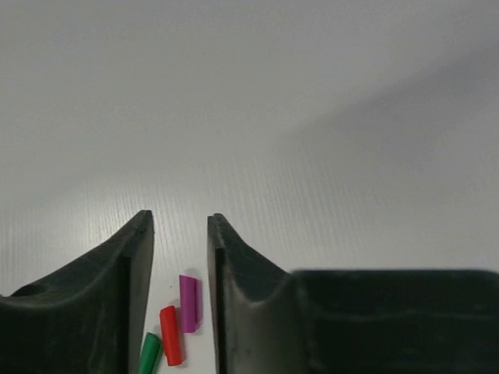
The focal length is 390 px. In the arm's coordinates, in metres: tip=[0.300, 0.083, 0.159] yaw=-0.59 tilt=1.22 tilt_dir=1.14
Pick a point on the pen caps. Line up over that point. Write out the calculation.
Pen caps: pixel (170, 335)
Going straight down, the gripper lands at: (272, 254)
Error right in the picture ≈ -0.078 m
Error up in the picture ≈ -0.058 m
Picture right, in the arm's axes = (cos(yaw), sin(yaw)) = (cos(-0.59), sin(-0.59)) = (0.831, -0.556)
Picture up, in the arm's axes = (-sin(yaw), cos(yaw)) = (0.556, 0.831)
Move = error right * picture right + error up * picture up = -0.078 * (0.831, -0.556) + (-0.058) * (0.556, 0.831) = (-0.097, -0.005) m
Target = tip + move = (0.300, 0.083) + (-0.097, -0.005) = (0.203, 0.078) m
Distance to move = sqrt((-0.097)^2 + (-0.005)^2) = 0.097 m
Lined up before moving (within 0.02 m)? 0.097 >= 0.02, so no
